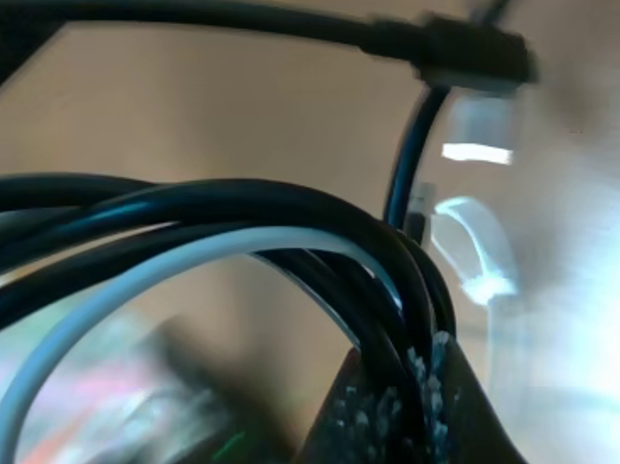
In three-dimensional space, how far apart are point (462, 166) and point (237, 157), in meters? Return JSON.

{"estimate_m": 0.227}

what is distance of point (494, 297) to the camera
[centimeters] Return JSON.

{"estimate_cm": 26.8}

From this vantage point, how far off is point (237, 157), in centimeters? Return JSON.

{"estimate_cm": 44.7}

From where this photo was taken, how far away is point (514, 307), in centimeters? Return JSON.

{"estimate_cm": 25.9}

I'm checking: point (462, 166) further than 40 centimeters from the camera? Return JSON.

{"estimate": false}

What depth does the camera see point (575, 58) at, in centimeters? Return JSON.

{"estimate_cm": 20.3}

